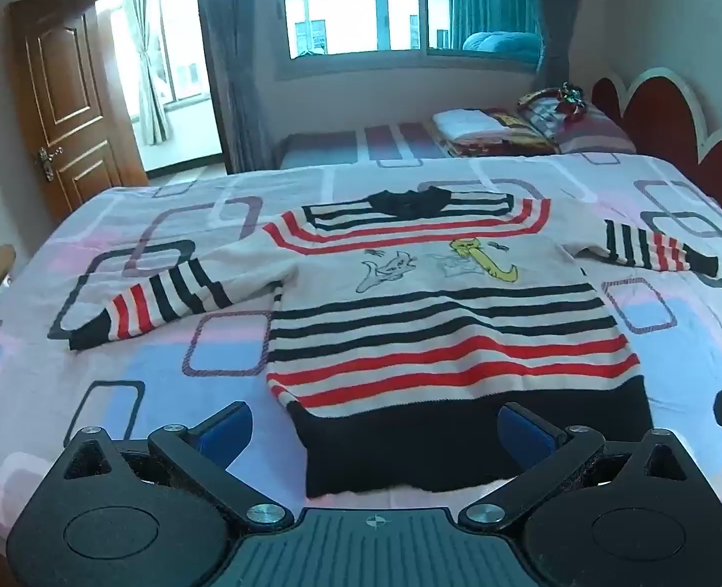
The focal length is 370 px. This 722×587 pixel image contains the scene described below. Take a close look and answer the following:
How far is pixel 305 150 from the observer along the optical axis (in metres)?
1.858

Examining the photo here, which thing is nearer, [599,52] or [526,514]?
[526,514]

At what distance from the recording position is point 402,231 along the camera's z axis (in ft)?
1.949

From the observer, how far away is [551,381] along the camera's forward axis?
1.129 feet

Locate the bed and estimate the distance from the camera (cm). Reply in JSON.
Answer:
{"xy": [141, 370], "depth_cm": 40.2}

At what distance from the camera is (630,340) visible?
38.4 cm

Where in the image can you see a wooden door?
(68, 105)

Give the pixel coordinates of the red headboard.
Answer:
[677, 115]

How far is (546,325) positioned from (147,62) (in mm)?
4220

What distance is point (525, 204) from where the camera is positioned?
64.2 cm

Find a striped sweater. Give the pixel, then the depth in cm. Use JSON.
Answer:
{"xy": [441, 315], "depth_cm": 42.8}

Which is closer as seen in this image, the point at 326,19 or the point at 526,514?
the point at 526,514

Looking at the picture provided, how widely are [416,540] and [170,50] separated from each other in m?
4.368

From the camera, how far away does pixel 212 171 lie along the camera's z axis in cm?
328.5

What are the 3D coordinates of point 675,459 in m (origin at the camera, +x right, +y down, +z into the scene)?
(0.078, 0.040, 0.061)

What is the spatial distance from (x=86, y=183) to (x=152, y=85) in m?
2.092

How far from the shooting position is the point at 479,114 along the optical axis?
1764 millimetres

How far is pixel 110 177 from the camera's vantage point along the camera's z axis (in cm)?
191.5

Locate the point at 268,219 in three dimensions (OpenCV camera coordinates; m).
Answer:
(-0.173, -0.139, 0.677)

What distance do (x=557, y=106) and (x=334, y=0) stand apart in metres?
1.504

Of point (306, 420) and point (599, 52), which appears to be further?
point (599, 52)
